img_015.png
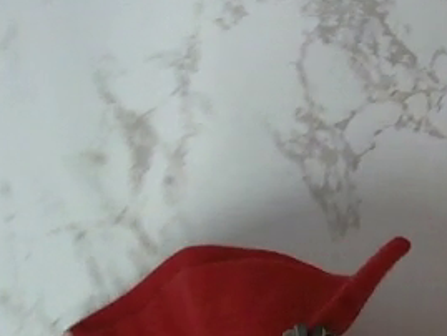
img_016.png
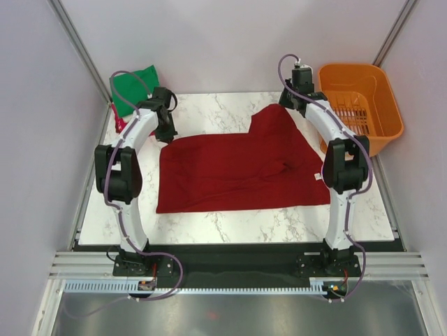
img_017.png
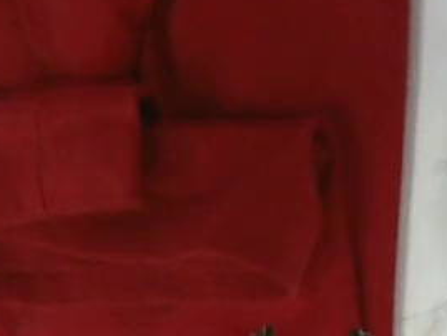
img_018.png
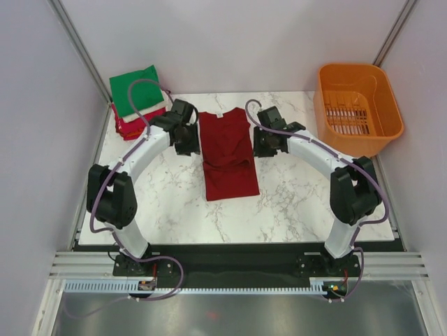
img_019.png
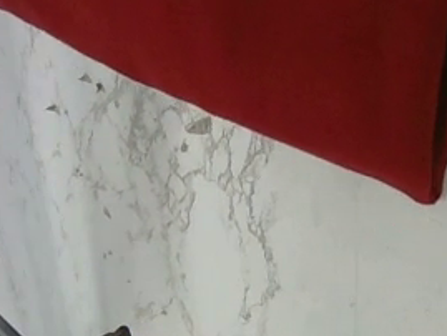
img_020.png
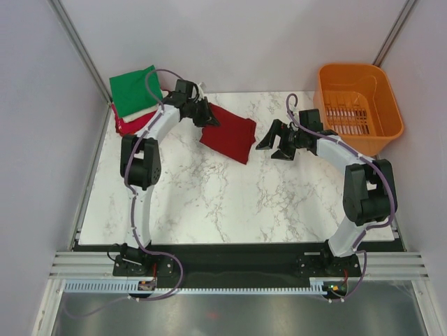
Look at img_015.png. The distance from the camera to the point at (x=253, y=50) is 263mm.
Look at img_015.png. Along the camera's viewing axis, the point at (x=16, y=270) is 301mm out.
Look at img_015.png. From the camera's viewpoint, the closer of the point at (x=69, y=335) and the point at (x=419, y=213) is the point at (x=419, y=213).
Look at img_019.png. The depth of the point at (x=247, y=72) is 247mm.
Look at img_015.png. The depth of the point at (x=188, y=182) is 269mm.
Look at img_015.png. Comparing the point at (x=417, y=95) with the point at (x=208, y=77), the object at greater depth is the point at (x=208, y=77).
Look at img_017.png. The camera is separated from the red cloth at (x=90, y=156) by 208mm.
